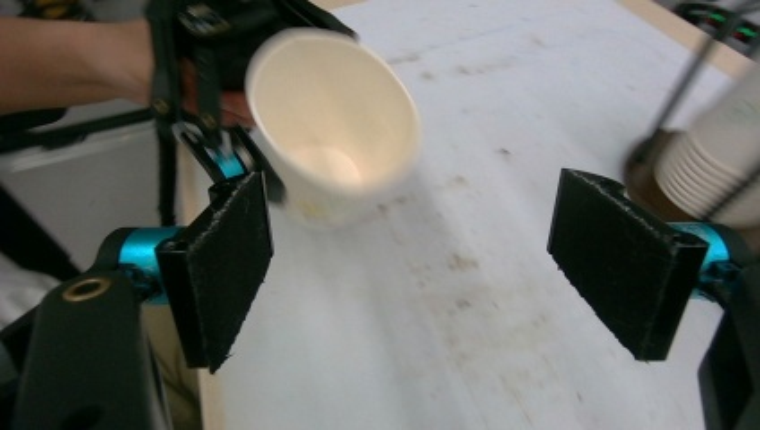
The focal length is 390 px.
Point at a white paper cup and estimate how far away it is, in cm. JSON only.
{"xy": [336, 131], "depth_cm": 18.9}
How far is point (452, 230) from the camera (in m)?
0.292
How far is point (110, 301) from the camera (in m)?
0.063
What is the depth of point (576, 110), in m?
0.359
